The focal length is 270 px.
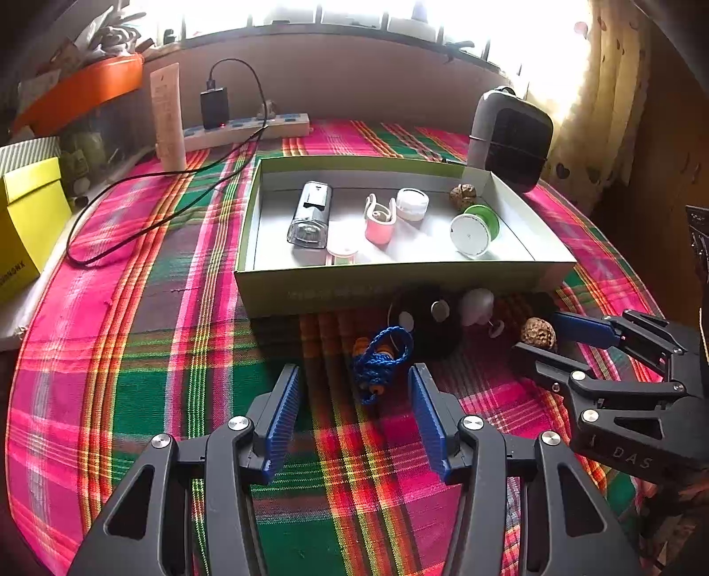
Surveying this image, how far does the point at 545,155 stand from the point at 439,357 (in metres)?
0.33

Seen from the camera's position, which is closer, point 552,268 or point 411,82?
point 552,268

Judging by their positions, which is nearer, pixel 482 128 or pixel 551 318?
pixel 551 318

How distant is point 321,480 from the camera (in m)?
0.10

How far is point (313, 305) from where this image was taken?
0.14 meters

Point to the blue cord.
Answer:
(381, 360)

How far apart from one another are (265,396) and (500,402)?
0.389ft

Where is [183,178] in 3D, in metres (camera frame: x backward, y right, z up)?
(-0.253, -0.202, 0.144)

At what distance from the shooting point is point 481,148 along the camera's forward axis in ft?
0.90

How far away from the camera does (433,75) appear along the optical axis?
0.44 meters

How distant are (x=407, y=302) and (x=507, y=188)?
20.1cm

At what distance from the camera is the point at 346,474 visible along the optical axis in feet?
0.33

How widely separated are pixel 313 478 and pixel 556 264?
8.01 inches

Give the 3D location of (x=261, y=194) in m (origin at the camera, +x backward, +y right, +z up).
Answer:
(-0.212, -0.080, 0.091)

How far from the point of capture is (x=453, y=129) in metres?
0.54

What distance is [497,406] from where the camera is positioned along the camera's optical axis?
0.12 meters

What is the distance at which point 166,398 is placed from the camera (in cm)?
10.8

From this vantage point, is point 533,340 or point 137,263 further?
point 137,263
